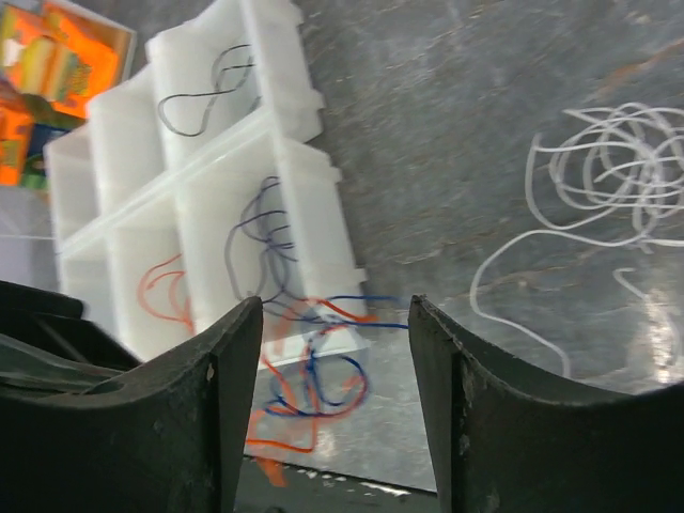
10 cm — is the surface at 550,347 closer than that to the camera? Write 1 for yes and 0 for no.
0
9.4 cm — is the surface at 167,389 closer than that to the camera? Write 1 for yes and 0 for no.
1
50 cm — is the surface at 647,128 closer than that to the camera? Write 1 for yes and 0 for no.
1
60 cm — is the surface at 601,203 closer than that to the camera? Write 1 for yes and 0 for no.
1
